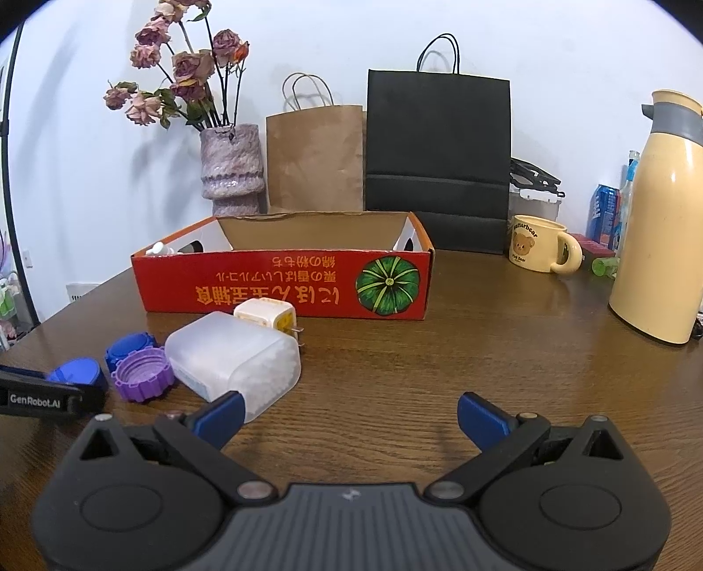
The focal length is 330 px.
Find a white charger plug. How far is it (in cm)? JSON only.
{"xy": [268, 316], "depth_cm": 24.0}
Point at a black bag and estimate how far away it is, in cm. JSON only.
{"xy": [438, 162], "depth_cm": 49.3}
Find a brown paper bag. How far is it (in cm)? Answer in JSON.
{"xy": [314, 157], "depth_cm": 56.5}
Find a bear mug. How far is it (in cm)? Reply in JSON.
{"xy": [538, 243], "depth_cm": 44.0}
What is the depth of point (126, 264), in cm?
83.1
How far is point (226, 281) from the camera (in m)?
0.307
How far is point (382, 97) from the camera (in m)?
0.462
